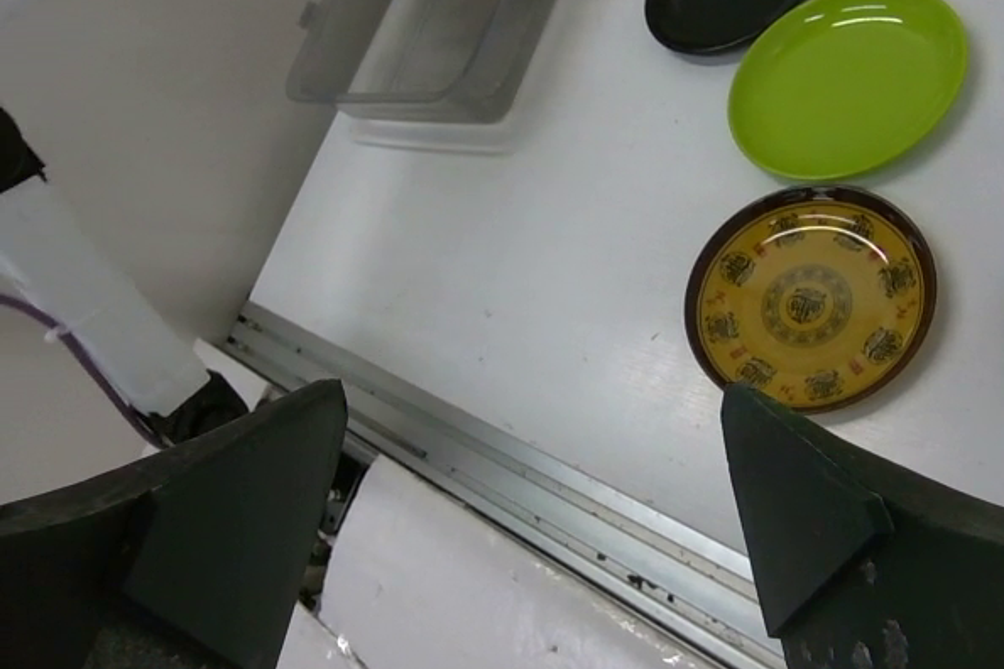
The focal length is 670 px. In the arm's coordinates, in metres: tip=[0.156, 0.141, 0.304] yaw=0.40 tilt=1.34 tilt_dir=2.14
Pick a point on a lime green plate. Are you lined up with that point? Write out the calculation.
Lime green plate: pixel (857, 71)
Going straight down, the gripper lands at: (844, 520)
Offset right in the image: about 0.057 m
Offset up in the image: about 0.290 m
Image right, in the arm's axes = (cos(yaw), sin(yaw)) = (cos(0.40), sin(0.40)) = (0.921, 0.389)
Image up, in the arm's axes = (-sin(yaw), cos(yaw)) = (-0.389, 0.921)
Move = offset right * image right + offset up * image up = 0.057 * (0.921, 0.389) + 0.290 * (-0.389, 0.921) = (-0.060, 0.289) m
Goal = tip + move = (0.156, 0.141) + (-0.060, 0.289) = (0.096, 0.430) m
Distance to move = sqrt((-0.060)^2 + 0.289^2) = 0.295 m
Lined up (within 0.02 m)? 0.295 >= 0.02, so no
